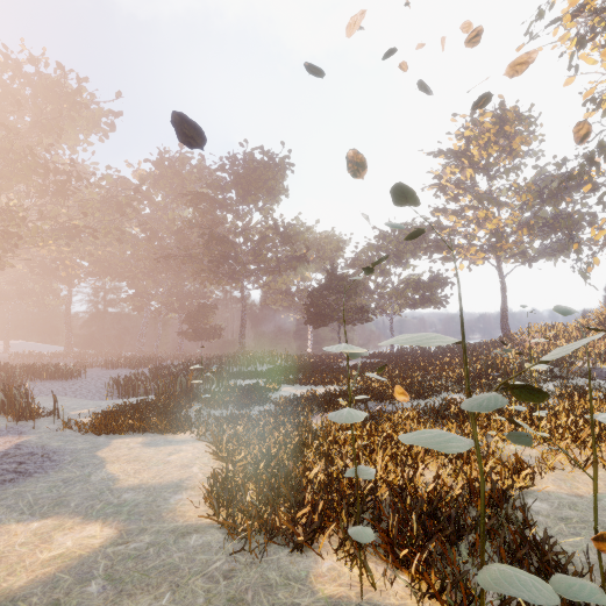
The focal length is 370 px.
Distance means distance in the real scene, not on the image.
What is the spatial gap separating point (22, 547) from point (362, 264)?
171 ft

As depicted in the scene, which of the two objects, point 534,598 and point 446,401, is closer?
point 534,598

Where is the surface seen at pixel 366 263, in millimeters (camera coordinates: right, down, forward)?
(8914, -5606, 52146)

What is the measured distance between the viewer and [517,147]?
47.7 m

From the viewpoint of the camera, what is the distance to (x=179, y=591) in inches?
148

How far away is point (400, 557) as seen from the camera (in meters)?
3.78

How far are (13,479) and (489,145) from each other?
2152 inches

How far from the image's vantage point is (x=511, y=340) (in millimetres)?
36052

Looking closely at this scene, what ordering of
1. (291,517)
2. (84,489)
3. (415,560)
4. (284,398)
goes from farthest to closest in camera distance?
(284,398) > (84,489) > (291,517) > (415,560)

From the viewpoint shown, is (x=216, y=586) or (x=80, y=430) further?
(x=80, y=430)

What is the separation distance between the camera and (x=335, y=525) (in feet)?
14.8

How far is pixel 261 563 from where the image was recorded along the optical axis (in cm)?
416

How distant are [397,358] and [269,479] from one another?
2595cm

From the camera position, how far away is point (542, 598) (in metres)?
1.90

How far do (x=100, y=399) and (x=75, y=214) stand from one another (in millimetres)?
36077

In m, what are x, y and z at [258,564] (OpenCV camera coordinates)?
(-0.49, 2.85, 4.14)

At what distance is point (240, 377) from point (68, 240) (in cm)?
3181

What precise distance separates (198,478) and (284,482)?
188 centimetres

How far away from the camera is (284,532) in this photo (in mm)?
4700

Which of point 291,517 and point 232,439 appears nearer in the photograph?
point 291,517

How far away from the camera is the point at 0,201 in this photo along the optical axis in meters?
34.7

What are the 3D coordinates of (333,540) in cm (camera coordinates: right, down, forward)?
(36, 285, 459)

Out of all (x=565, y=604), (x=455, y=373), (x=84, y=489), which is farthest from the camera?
(x=455, y=373)
